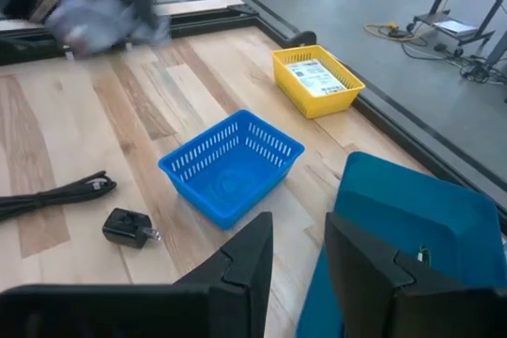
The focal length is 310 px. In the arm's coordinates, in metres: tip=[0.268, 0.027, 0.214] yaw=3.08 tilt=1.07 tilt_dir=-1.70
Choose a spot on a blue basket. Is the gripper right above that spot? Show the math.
Blue basket: at (224, 169)
Where the gripper would land: below the picture
Offset right in the picture ≈ -0.044 m
Offset up in the picture ≈ 0.225 m
Picture right, in the arm's axes = (cos(yaw), sin(yaw)) = (cos(3.08), sin(3.08)) = (-0.998, 0.062)
Picture up, in the arm's axes = (-sin(yaw), cos(yaw)) = (-0.062, -0.998)
Move = offset right × picture right + offset up × picture up = -0.044 × (-0.998, 0.062) + 0.225 × (-0.062, -0.998) = (0.030, -0.227) m
Target = tip + move = (0.268, 0.027) + (0.030, -0.227) = (0.298, -0.200) m
Length of the move = √(0.030² + (-0.227)²) = 0.229 m
Lined up (within 0.02 m)? 0.229 ≥ 0.02, so no
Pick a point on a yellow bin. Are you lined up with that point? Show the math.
Yellow bin: at (316, 106)
Where the gripper would land: below the picture
Offset right in the picture ≈ 0.094 m
Offset up in the picture ≈ 0.356 m
Picture right, in the arm's axes = (cos(yaw), sin(yaw)) = (cos(3.08), sin(3.08)) = (-0.998, 0.062)
Picture up, in the arm's axes = (-sin(yaw), cos(yaw)) = (-0.062, -0.998)
Move = offset right × picture right + offset up × picture up = 0.094 × (-0.998, 0.062) + 0.356 × (-0.062, -0.998) = (-0.116, -0.349) m
Target = tip + move = (0.268, 0.027) + (-0.116, -0.349) = (0.152, -0.322) m
Length of the move = √((-0.116)² + (-0.349)²) = 0.368 m
Lined up (within 0.02 m)? 0.368 ≥ 0.02, so no
